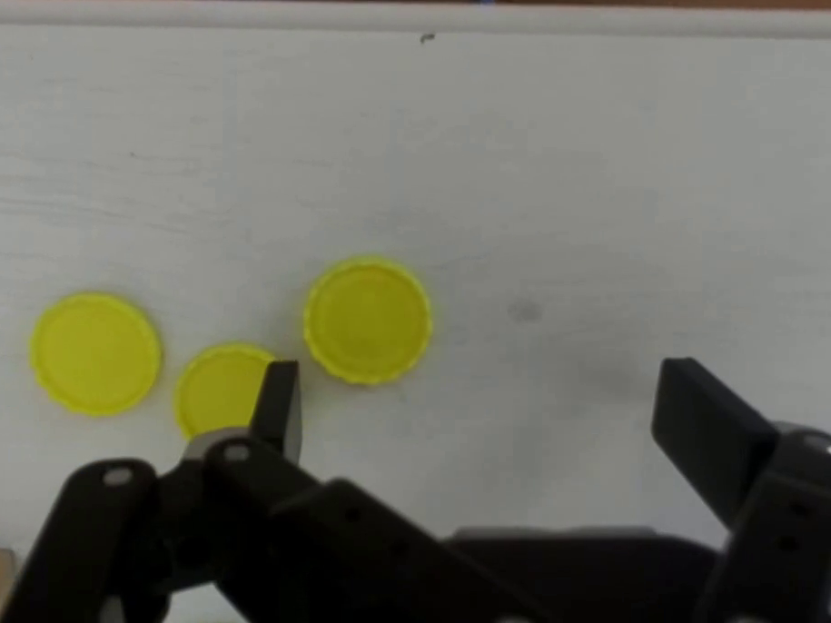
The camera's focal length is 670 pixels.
For the round yellow plastic chip at column 96, row 351, the width is 32 millimetres.
